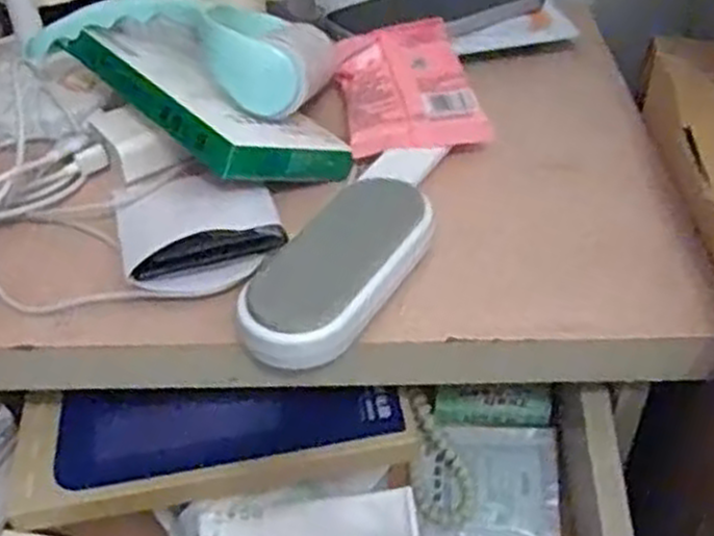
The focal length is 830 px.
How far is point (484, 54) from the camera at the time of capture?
0.56m

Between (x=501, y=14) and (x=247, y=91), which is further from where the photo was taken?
(x=501, y=14)

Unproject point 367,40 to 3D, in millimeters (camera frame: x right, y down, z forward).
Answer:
(7, -144, 521)

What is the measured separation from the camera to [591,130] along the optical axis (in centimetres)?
50.1

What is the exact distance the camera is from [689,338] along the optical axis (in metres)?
0.37

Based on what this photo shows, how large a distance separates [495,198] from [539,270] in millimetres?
59

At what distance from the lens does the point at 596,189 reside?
45.7 centimetres

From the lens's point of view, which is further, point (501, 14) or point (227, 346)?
point (501, 14)

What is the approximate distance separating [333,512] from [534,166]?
233 mm

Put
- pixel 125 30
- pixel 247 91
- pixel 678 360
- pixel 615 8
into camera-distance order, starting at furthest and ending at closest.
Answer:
pixel 615 8 → pixel 125 30 → pixel 247 91 → pixel 678 360

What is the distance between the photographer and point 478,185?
46.1 centimetres

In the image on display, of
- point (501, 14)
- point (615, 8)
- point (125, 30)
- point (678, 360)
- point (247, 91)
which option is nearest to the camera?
point (678, 360)

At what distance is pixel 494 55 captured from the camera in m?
0.56

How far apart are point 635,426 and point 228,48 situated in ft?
0.97

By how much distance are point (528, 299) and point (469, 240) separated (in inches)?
1.89

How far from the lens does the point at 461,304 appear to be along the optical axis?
0.39 metres

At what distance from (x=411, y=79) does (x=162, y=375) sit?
0.23m

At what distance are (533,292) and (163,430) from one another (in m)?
0.23

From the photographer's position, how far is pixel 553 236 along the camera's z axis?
0.43 meters

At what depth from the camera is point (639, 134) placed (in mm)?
494

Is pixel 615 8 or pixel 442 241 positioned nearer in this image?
pixel 442 241

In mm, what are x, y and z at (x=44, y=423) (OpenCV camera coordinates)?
(-189, 94, 506)

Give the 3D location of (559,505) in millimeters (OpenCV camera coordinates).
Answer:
(120, 140, 494)
